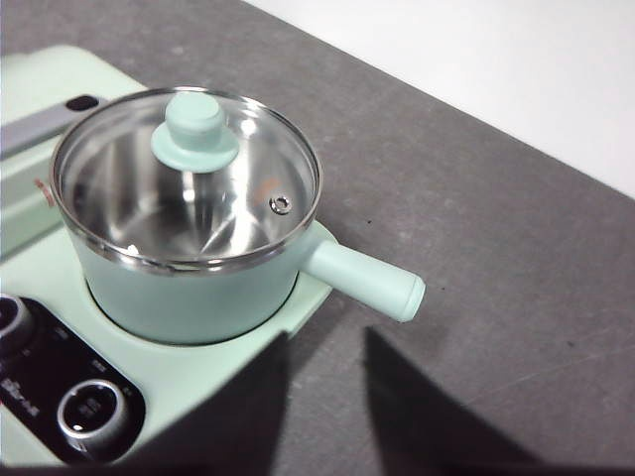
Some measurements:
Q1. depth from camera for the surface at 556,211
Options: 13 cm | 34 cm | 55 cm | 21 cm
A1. 55 cm

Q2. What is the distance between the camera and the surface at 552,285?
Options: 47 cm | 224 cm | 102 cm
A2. 47 cm

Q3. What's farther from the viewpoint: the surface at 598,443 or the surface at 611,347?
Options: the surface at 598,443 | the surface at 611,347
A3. the surface at 611,347

